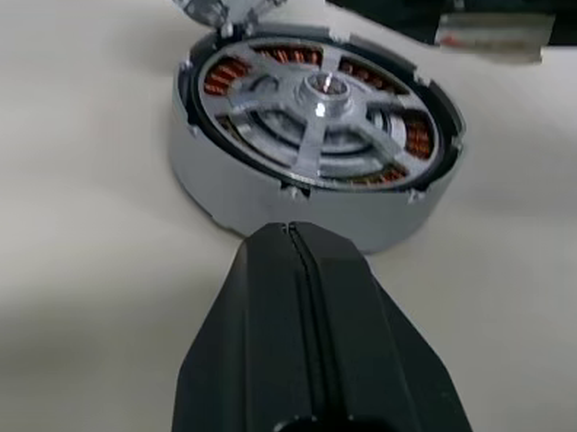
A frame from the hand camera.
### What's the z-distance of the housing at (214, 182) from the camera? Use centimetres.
17.0

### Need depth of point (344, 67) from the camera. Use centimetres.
20.9

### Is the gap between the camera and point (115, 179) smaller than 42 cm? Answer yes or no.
Yes

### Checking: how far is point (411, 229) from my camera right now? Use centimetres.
18.8

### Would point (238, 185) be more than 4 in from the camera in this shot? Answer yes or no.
Yes

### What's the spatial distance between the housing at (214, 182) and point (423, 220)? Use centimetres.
6.8

